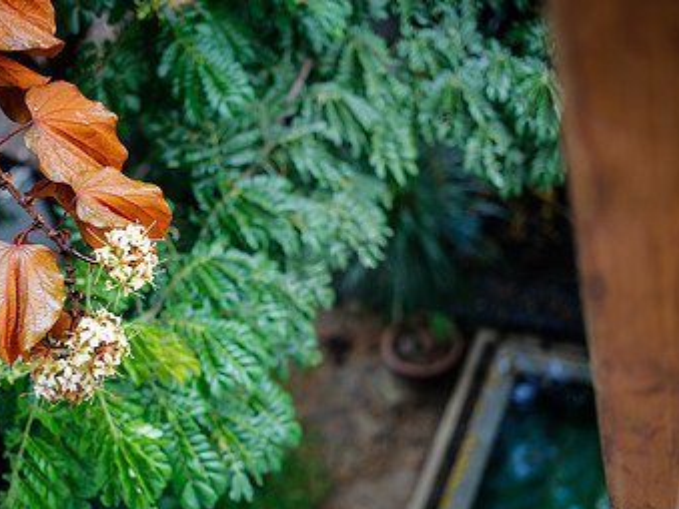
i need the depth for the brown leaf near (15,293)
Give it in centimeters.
That's 69.7 cm.

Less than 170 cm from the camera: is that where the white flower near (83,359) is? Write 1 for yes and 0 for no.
1

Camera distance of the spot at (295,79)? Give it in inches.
Close to 41.7 in.

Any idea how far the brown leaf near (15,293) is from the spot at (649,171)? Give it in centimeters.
Around 43.5 cm, point to point.

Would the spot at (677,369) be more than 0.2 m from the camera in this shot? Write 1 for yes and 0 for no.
1

